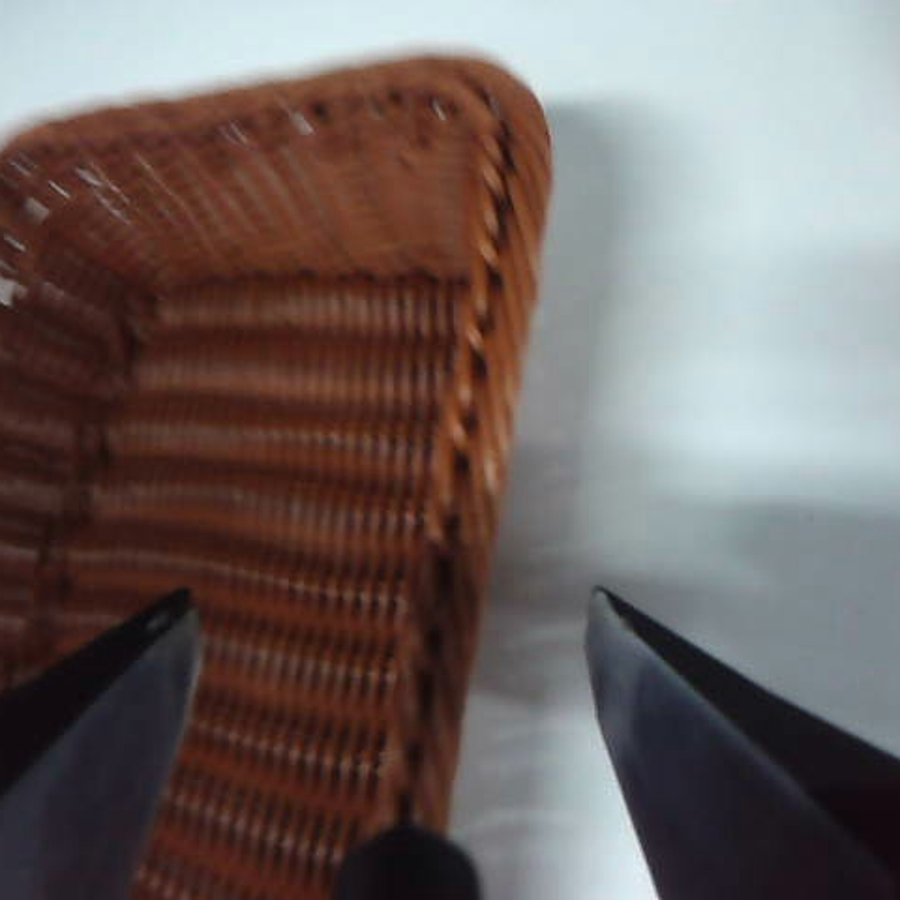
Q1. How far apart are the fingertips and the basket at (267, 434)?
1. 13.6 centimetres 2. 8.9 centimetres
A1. 1. 13.6 centimetres

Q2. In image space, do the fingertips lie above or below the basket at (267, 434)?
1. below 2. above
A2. 1. below

